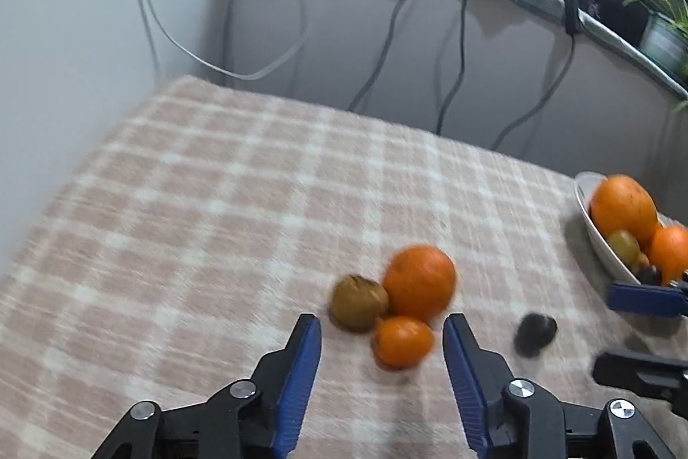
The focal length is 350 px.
* **viewer distance to the brown fruit at (359, 300) (cm):** 15.6
* **range to the checked beige cloth (cm):** 18.5
* **the green-brown round fruit at (623, 244) z distance from camera (cm):** 23.6
* **the brown fruit at (359, 300) width estimate (cm):** 2.6
* **est. distance the brown fruit at (359, 300) to the green-brown round fruit at (623, 244) (cm):** 22.3
